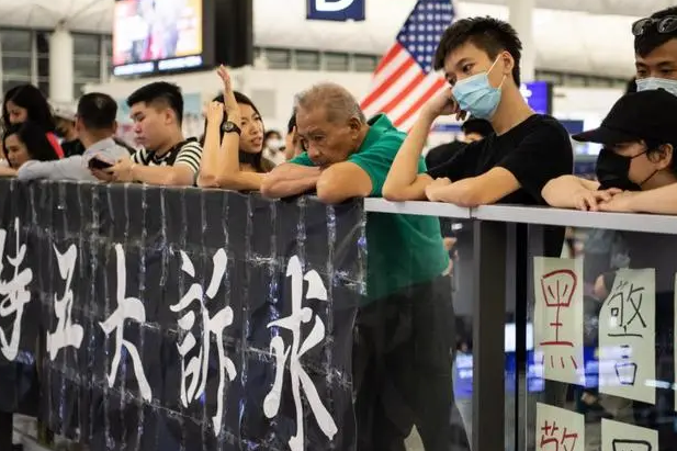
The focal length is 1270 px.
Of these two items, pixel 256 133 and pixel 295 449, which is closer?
pixel 295 449

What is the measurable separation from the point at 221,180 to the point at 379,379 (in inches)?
49.7

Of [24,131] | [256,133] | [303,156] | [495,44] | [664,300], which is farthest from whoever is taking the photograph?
[24,131]

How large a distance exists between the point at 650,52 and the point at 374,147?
987mm

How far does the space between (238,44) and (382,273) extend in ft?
39.6

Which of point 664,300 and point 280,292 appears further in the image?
point 280,292

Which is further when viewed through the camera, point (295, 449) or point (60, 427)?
point (60, 427)

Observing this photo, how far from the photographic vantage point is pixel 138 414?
5547mm

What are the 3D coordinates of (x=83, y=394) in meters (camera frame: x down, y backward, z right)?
(0.81, -6.12, -1.22)

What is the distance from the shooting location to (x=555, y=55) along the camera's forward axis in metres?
46.2

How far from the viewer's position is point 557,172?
3781 mm

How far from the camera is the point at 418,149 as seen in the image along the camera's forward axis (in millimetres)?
3910

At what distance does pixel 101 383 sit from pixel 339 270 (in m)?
2.18

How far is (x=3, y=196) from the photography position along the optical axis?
7.09 metres

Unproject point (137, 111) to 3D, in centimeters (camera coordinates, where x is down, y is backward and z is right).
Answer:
(-58, -643, -101)

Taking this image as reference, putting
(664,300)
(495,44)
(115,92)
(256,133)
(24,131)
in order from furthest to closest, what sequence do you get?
(115,92), (24,131), (256,133), (495,44), (664,300)

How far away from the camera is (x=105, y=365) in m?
5.87

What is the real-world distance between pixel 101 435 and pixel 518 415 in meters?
2.98

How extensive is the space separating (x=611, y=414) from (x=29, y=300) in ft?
14.2

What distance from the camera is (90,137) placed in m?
7.27

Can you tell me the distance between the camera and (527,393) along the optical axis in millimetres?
3388

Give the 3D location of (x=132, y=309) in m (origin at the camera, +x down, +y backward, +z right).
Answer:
(0.37, -5.61, -0.91)

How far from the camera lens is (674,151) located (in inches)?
125
